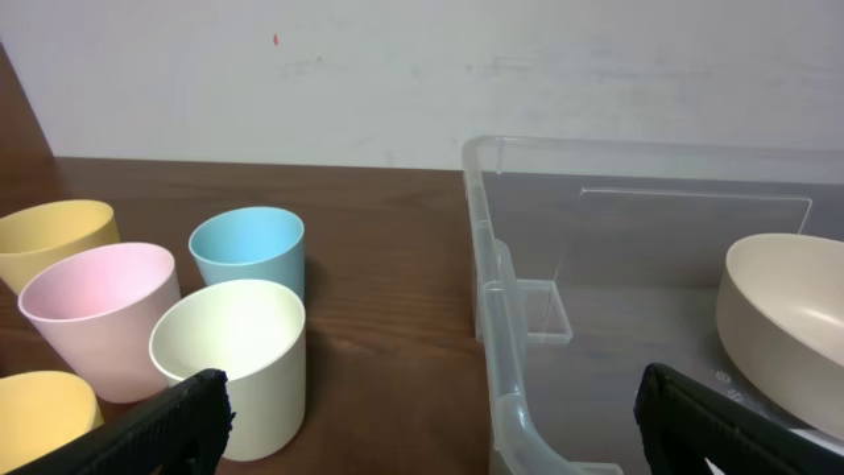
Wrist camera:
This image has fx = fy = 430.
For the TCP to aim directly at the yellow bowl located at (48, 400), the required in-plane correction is 7.0 inches left and 3.3 inches down.
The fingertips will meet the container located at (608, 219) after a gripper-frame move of 5.9 inches right, 2.7 inches down and 9.9 inches forward.
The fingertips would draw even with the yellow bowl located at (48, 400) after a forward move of 2.9 inches.
